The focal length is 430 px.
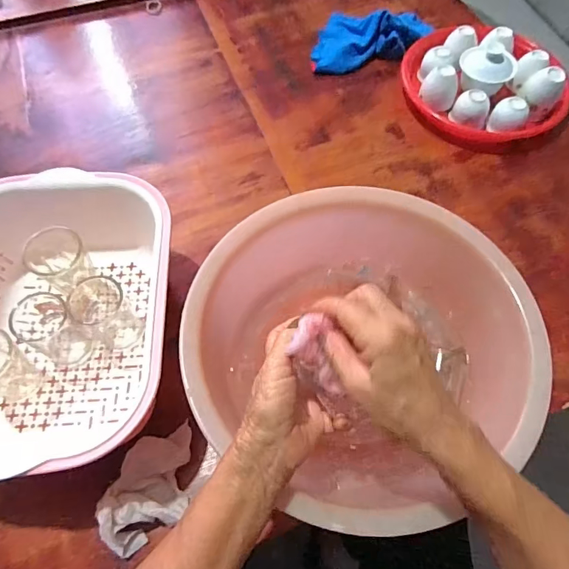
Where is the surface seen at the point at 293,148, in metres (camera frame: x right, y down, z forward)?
(0.014, -0.198, 0.650)

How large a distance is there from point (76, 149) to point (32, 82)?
0.202 m

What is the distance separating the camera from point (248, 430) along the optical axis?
304 mm

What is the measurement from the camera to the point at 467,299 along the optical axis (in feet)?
1.526

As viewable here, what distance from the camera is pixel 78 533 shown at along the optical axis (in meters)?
0.405

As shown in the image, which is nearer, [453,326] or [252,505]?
[252,505]

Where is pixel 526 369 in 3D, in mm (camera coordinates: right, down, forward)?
(221, 79, 389)

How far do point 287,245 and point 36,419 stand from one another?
325mm

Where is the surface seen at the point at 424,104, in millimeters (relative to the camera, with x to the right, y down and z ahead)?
(215, -273, 678)

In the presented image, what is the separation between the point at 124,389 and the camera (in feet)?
1.513

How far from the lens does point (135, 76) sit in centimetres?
72.1

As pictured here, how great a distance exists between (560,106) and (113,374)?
0.714 meters

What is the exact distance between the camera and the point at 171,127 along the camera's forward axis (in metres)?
0.660

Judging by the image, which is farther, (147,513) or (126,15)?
(126,15)

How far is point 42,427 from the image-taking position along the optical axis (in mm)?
439

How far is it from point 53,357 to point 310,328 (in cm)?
31.8

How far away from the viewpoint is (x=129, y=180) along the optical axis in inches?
18.93

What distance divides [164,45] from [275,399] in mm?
692

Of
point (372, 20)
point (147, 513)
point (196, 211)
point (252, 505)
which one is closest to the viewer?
point (252, 505)

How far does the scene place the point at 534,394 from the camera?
0.367 metres

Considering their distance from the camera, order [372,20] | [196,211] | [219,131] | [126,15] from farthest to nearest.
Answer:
[126,15]
[372,20]
[219,131]
[196,211]

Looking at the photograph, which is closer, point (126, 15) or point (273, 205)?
point (273, 205)

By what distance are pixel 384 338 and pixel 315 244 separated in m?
0.256
